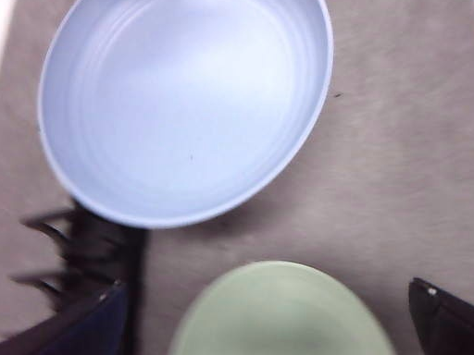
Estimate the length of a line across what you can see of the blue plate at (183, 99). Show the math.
Physical span ≈ 19.2 cm
Edge pixels: (37, 108), (321, 108)
Apparent span = 321 - 37 = 284 px
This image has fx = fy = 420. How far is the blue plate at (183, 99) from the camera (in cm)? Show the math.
Distance = focal length * physical span / apparent span = 420 * 19.2 / 284 = 28.4 cm
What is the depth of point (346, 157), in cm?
36.5
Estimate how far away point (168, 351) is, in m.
0.10
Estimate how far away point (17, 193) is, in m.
0.62
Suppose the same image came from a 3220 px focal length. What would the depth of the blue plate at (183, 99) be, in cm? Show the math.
Distance = focal length * physical span / apparent span = 3220 * 19.2 / 284 = 217.7 cm
